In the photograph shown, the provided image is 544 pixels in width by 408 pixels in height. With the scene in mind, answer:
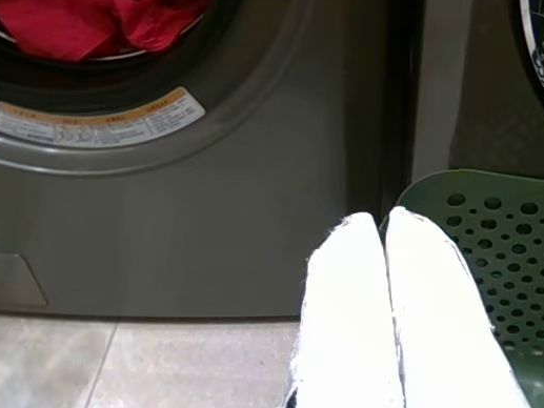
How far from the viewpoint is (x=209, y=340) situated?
0.98 meters

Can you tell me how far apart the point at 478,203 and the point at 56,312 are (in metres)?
0.63

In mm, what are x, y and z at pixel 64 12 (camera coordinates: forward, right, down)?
(824, -237, -220)

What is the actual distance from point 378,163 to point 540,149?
0.19 meters

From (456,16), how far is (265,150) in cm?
25.4

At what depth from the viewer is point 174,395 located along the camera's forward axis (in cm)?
92.0

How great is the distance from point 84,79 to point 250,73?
218mm

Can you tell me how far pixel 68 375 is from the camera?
96.0 cm

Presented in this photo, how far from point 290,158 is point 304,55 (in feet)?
0.43

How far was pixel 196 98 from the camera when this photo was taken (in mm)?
764

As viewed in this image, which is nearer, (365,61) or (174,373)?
(365,61)

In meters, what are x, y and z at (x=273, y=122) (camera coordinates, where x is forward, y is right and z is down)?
(0.742, 0.002, -0.087)

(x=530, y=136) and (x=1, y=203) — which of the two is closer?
(x=530, y=136)

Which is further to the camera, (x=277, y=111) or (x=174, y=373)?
(x=174, y=373)

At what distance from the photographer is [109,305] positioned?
3.238 feet

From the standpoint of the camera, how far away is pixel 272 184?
0.81m

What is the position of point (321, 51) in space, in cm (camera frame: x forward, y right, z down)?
(68.0, 4.9, -14.9)

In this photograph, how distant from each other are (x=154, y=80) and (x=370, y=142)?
0.25 m

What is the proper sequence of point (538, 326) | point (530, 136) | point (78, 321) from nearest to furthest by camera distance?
point (530, 136) < point (538, 326) < point (78, 321)

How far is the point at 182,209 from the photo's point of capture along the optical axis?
84.2cm

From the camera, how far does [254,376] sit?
0.93m

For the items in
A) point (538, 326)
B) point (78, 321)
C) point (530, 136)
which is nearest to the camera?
point (530, 136)

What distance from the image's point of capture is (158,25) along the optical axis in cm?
81.5
